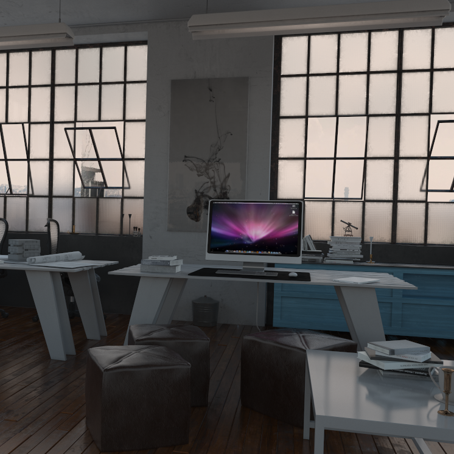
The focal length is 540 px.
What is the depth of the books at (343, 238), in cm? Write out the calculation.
Endpoints: (329, 238), (360, 238)
Actual span: about 31.6 cm
Span in the image = 360 - 329 = 31 px
Distance = focal length * actual span / span in the image = 540 * 31.6 / 31 = 550.5 cm
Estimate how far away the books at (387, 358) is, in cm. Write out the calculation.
Endpoints: (364, 352), (442, 363)
Actual span: about 33.3 cm
Span in the image = sqrt((442 - 364)^2 + (363 - 352)^2) = 79 px
Distance = focal length * actual span / span in the image = 540 * 33.3 / 79 = 227.6 cm
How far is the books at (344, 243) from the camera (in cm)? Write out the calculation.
Endpoints: (327, 242), (360, 245)
Actual span: about 34.2 cm
Span in the image = sqrt((360 - 327)^2 + (245 - 242)^2) = 33 px
Distance = focal length * actual span / span in the image = 540 * 34.2 / 33 = 559.6 cm
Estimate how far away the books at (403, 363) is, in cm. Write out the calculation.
Endpoints: (358, 358), (442, 361)
Actual span: about 36.1 cm
Span in the image = sqrt((442 - 358)^2 + (361 - 358)^2) = 84 px
Distance = focal length * actual span / span in the image = 540 * 36.1 / 84 = 232.1 cm
